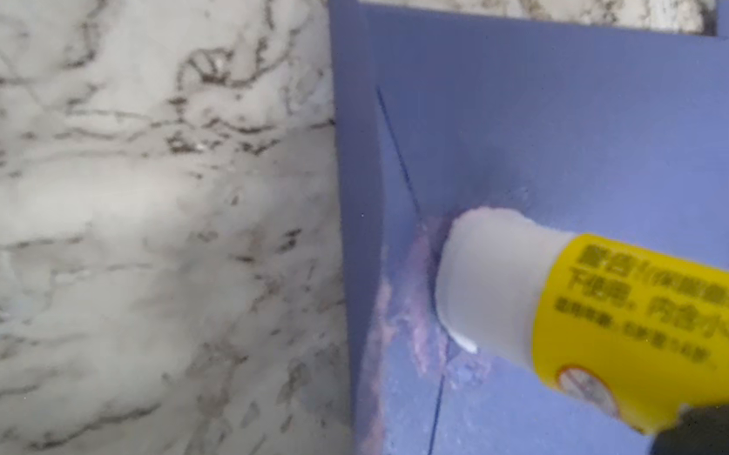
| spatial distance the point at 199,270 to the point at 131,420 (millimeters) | 23 |
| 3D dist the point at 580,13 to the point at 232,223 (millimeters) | 89 |
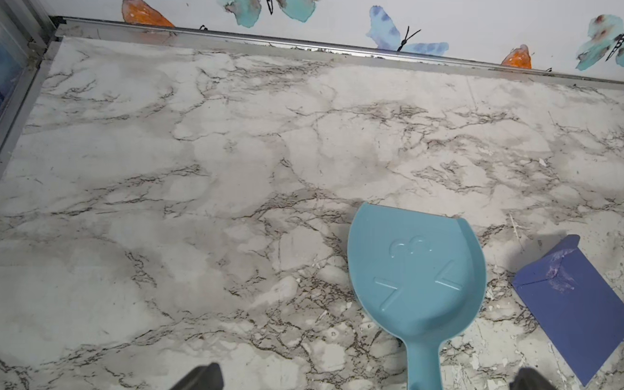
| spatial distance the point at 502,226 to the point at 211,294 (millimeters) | 311 |
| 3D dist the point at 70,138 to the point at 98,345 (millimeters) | 193 |
